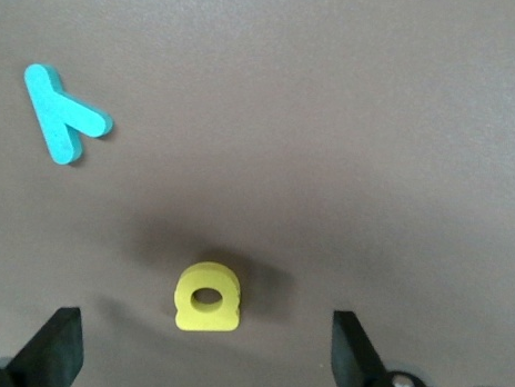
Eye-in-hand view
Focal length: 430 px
Q1. I need to point straight at the small yellow rounded foam letter seen at (198, 315). How much left/right, how much up/down in millimetres?
A1. 5 left / 3 up

